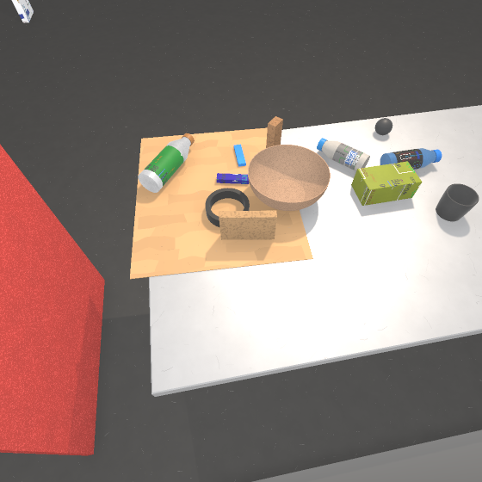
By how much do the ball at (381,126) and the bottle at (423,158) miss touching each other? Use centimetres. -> 9
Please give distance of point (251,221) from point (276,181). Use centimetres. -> 18
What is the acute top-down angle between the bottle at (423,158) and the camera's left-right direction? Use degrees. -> 11
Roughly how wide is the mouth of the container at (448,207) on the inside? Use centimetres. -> 6
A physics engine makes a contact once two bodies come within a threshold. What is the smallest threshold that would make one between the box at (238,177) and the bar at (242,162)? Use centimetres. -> 4
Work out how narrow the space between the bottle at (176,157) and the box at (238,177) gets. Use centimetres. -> 9
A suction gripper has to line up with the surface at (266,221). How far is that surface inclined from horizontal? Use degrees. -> 89
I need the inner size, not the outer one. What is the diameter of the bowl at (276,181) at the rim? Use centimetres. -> 17
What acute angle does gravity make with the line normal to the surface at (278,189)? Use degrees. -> 0
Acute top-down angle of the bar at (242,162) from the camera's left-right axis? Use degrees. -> 80
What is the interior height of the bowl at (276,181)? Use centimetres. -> 7
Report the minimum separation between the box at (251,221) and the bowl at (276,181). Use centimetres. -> 3
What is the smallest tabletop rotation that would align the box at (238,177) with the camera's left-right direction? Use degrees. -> 4
